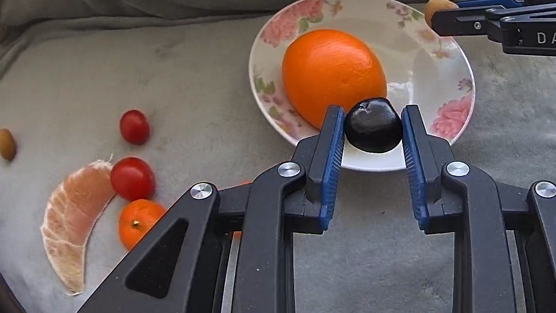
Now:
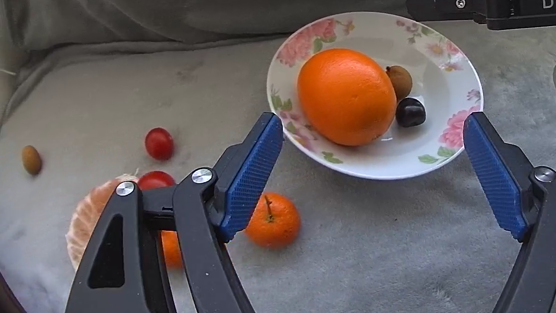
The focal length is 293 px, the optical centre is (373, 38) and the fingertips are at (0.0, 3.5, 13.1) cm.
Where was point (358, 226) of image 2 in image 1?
[344, 219]
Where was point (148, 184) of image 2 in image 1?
[124, 171]
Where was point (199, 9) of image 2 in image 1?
out of view
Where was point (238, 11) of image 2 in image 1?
out of view
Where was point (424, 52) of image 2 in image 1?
[414, 37]
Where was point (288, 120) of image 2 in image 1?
[271, 104]
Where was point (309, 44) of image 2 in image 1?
[294, 23]
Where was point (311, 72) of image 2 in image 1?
[297, 53]
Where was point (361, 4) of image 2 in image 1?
out of view
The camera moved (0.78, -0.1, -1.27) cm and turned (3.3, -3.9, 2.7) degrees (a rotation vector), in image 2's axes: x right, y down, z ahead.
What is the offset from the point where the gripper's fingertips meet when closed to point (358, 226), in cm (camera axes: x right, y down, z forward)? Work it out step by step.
Match in image 1: (344, 219)
Lens distortion: too large to triangulate
Depth by eye ≈ 16.5 cm
Right of the camera ≈ -1.0 cm
Down from the camera ≈ 12.4 cm
Offset = (right, down, depth) − fingertips = (-1.0, 12.4, 16.5) − (0.0, 3.5, 13.1) = (-1.0, 8.9, 3.4) cm
Between the fingers? no
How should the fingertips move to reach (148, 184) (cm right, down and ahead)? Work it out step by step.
Match in image 1: (124, 171)
Lens distortion: too large to triangulate
Depth by eye ≈ 13.4 cm
Right of the camera ≈ -15.0 cm
Down from the camera ≈ 9.7 cm
Offset = (right, down, depth) − fingertips = (-15.0, 9.7, 13.4) − (0.0, 3.5, 13.1) = (-15.0, 6.2, 0.3) cm
Between the fingers? no
